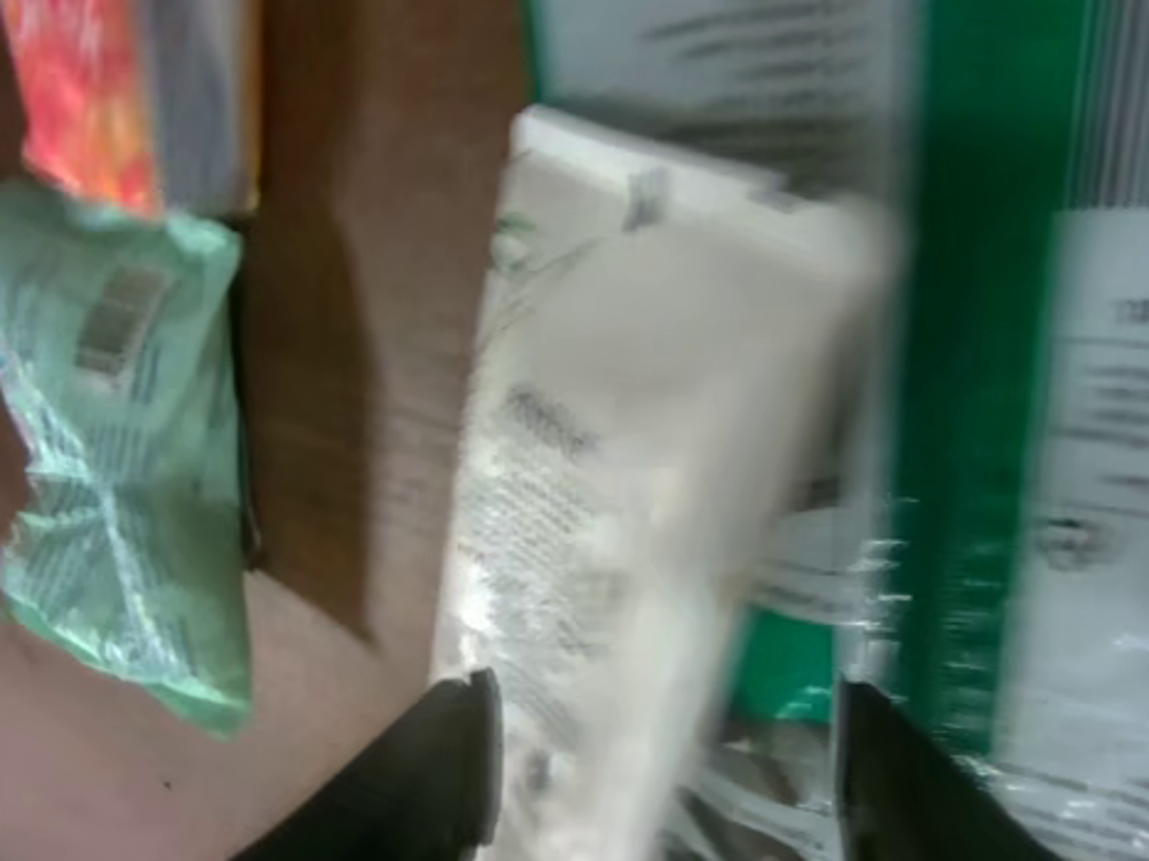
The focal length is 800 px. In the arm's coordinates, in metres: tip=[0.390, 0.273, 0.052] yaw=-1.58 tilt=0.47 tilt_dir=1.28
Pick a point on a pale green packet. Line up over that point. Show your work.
Pale green packet: pixel (99, 286)
Where the gripper would land: (682, 680)
Offset right in the image ≈ -0.144 m
Offset up in the image ≈ 0.041 m
Image right, in the arm's axes = (cos(yaw), sin(yaw)) = (cos(-1.58), sin(-1.58)) = (-0.009, -1.000)
Image up, in the arm's axes = (-sin(yaw), cos(yaw)) = (1.000, -0.009)
Move = offset right * image right + offset up * image up = -0.144 * (-0.009, -1.000) + 0.041 * (1.000, -0.009) = (0.042, 0.144) m
Goal = tip + move = (0.390, 0.273) + (0.042, 0.144) = (0.432, 0.417) m
Distance to move = sqrt(0.042^2 + 0.144^2) = 0.150 m
Lined up to begin with (within 0.02 m)? 0.150 >= 0.02, so no
